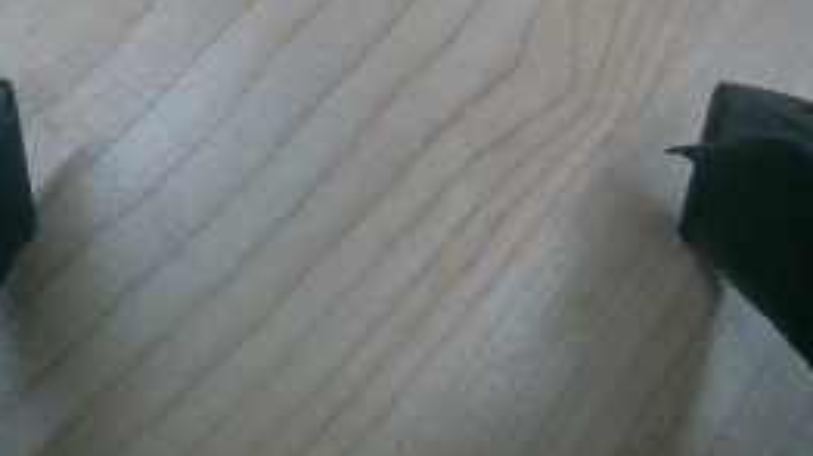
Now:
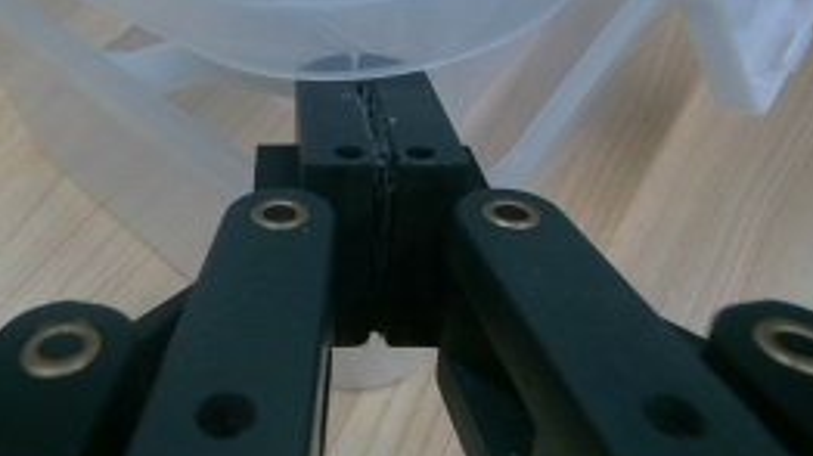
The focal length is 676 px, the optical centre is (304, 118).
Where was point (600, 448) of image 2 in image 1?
on the gripper
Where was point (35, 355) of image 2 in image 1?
on the gripper
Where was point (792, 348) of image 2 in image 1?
on the gripper
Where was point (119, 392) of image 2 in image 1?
on the gripper
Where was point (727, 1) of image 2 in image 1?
out of view
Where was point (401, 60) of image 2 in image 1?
out of view
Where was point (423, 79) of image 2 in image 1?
out of view
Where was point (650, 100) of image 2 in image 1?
out of view
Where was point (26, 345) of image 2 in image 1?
on the gripper
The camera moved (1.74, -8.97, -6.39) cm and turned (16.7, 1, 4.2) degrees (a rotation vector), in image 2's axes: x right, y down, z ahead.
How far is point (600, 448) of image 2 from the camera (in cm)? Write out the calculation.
Same point in image 1: it moves with the camera, so can't triangulate
Depth: about 4.9 cm
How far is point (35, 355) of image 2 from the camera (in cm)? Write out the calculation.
Same point in image 1: it moves with the camera, so can't triangulate
Depth: about 5.9 cm
